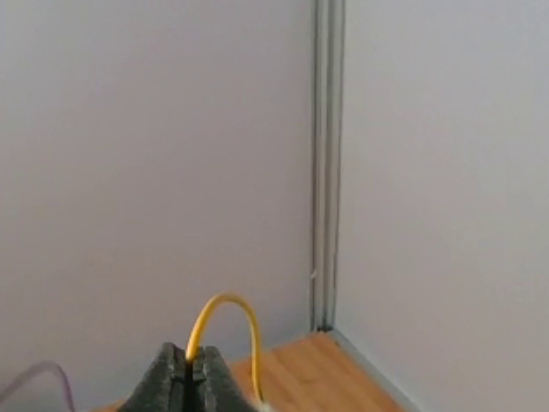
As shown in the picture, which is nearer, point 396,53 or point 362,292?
point 396,53

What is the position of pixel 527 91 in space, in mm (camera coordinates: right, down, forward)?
(238, -107, 686)

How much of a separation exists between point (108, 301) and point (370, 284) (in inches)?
15.25

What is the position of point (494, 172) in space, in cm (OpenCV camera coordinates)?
(22.9, -3.3, 74.7)

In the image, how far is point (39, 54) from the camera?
786 mm

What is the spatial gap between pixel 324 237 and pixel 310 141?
16.0 centimetres

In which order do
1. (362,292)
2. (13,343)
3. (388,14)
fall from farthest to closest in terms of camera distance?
(362,292), (13,343), (388,14)

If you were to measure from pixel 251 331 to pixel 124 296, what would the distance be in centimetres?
21.4

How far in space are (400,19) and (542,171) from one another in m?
0.26

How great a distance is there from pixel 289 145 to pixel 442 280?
0.30 m

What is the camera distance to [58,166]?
84.5 centimetres

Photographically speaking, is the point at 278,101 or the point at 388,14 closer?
the point at 388,14

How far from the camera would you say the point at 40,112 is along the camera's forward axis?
31.87 inches

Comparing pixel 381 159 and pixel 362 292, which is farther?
pixel 362 292

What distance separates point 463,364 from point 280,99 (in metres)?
0.43

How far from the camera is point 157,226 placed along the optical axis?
3.106 ft

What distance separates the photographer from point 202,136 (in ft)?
3.05

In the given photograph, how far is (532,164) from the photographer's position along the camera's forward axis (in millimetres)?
700

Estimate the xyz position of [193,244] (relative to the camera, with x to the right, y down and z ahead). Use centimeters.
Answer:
(-12.0, 5.7, 98.8)

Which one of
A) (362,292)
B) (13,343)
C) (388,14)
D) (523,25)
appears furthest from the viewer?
(362,292)

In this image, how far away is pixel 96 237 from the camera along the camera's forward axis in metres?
0.91

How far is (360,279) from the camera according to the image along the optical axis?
104.3 centimetres

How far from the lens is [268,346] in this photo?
112.6 cm
